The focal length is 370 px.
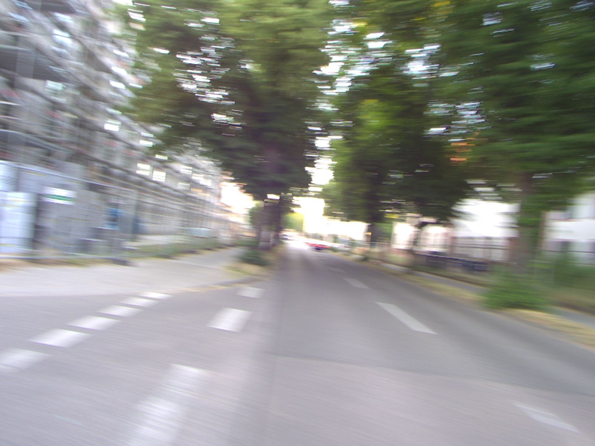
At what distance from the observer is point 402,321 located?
7918 mm

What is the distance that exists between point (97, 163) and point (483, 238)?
116 feet

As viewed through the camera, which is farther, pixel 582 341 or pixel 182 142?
pixel 182 142

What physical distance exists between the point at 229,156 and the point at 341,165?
627 inches

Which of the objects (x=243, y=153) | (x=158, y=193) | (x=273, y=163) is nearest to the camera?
(x=273, y=163)

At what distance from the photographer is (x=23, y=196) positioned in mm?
11834

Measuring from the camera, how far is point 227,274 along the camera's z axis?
12.4 m

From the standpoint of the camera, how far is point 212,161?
14710 mm

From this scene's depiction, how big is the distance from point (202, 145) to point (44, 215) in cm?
623

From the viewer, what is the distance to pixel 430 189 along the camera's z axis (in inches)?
890

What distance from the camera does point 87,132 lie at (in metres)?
24.2

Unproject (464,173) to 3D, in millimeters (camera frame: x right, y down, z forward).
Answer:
(8943, -2561, 20398)

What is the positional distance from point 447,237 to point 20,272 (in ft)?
153

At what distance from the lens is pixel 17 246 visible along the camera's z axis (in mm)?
11203

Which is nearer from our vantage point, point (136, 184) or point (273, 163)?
point (273, 163)

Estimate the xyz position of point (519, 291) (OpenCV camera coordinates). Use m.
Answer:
(6.40, 1.92, 10.97)

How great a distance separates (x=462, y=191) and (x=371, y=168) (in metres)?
11.9

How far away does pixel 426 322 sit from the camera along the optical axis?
8151 mm

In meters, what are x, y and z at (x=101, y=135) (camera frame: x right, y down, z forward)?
(-13.47, -5.80, 24.62)

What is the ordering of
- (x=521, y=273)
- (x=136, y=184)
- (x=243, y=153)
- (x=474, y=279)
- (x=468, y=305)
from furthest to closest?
(x=136, y=184) > (x=474, y=279) > (x=243, y=153) > (x=468, y=305) > (x=521, y=273)

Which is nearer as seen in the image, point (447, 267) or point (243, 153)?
point (243, 153)

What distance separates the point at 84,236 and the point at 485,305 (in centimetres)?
1472

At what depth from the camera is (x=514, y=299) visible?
10.7 metres
